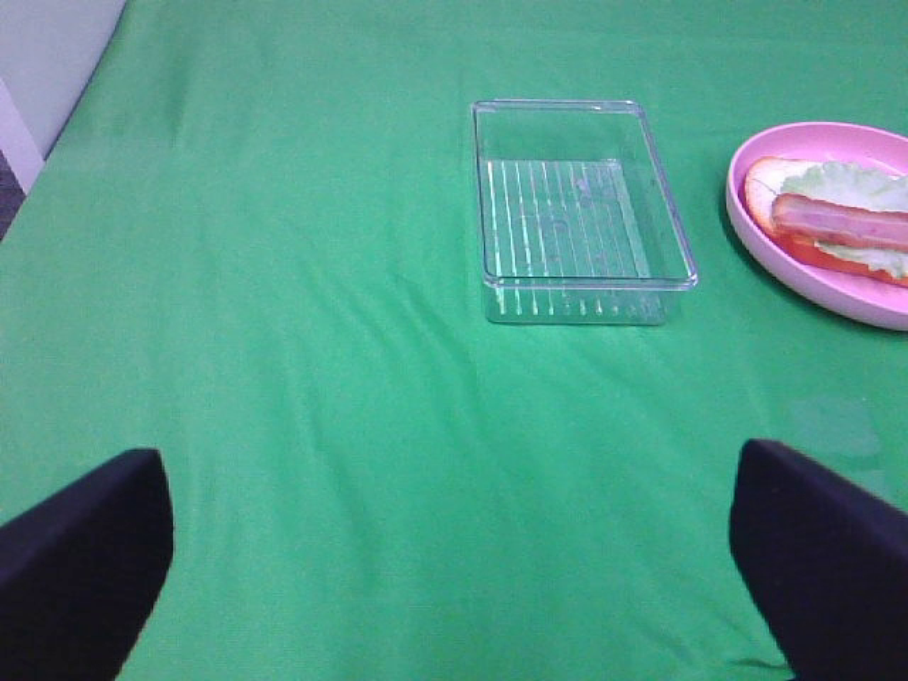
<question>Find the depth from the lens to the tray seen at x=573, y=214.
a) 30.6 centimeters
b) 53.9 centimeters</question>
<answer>b</answer>
